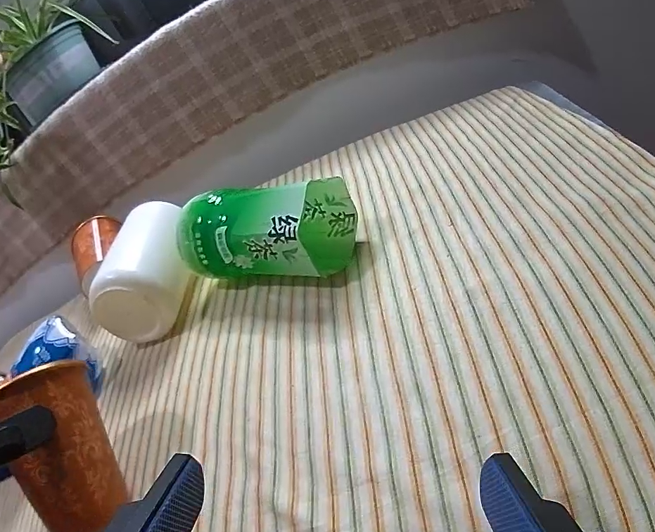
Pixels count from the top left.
<question>From where this photo was taken, how far away is the spot at pixel [203, 32]? Use millimeters.</question>
<answer>371 millimeters</answer>
<question>Which of these is closer to the viewer: the spot at pixel [336, 392] or the spot at pixel [150, 315]?</question>
<answer>the spot at pixel [336, 392]</answer>
<question>distance from camera to the spot at pixel [226, 520]? Use millimeters.</question>
<answer>172 millimeters</answer>
<question>distance camera the spot at pixel [409, 219]
Use millimeters.</question>
<answer>282 millimeters</answer>
